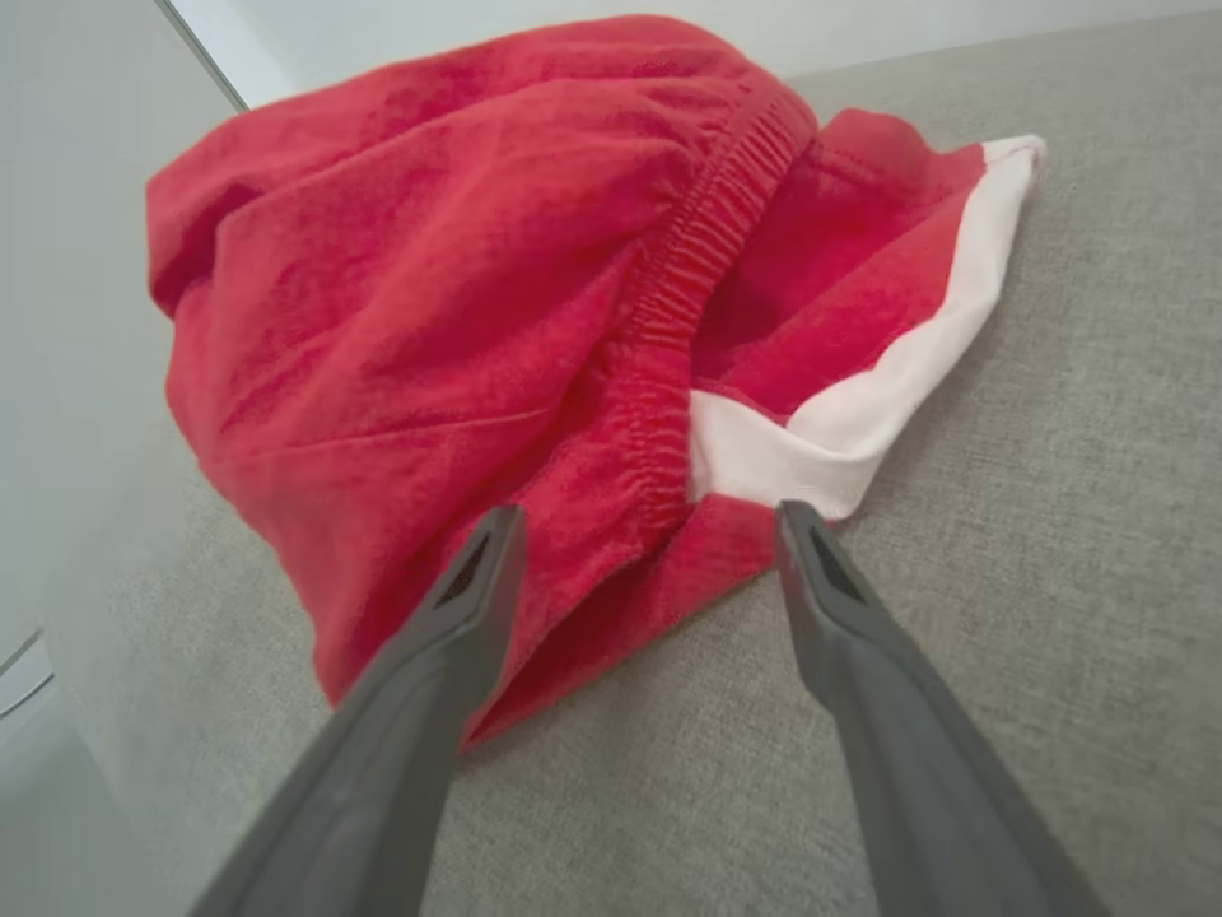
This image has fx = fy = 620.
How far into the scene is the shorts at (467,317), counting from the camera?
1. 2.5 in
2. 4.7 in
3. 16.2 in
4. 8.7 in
2

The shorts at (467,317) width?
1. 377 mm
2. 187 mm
2

